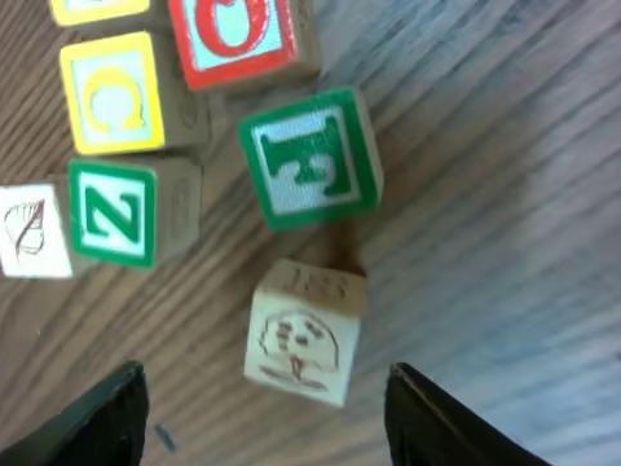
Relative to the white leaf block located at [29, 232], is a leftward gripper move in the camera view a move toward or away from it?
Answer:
toward
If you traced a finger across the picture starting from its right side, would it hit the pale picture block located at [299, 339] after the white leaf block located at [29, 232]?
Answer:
no
